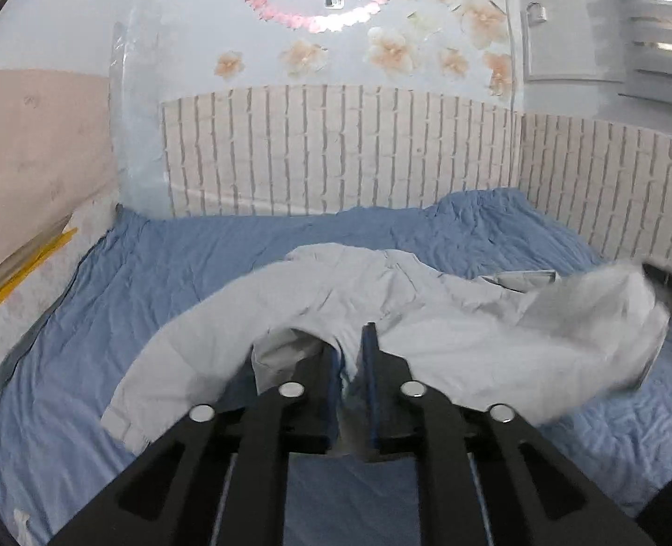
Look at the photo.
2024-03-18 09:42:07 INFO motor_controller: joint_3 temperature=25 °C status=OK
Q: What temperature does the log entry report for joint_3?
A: 25 °C
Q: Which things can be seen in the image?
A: A black gripper, a pale grey cloth, a blue sheet, brick-patterned wall panels and flower decorations are visible.
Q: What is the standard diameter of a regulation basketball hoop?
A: 18 inches (about 46 cm)
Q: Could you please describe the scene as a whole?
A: The scene appears to be a bed with a wrinkled blue covering, on which a pale grey cloth is spread out and partly lifted on the right. Two black gripper arms reach in from the bottom of the view. Behind the bed, the walls carry white brick-patterned panels, with peach-coloured flower decorations above them.
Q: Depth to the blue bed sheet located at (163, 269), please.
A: approx. 0.87 metres
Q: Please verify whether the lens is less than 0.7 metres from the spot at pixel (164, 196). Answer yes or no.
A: no
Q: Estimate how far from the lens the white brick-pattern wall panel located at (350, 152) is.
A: approx. 1.28 metres
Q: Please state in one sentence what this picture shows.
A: A black two-fingered gripper is positioned over a pale grey cloth that lies on a blue-covered surface resembling a bed.
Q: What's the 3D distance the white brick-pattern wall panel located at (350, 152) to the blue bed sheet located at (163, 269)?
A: approx. 0.95 metres
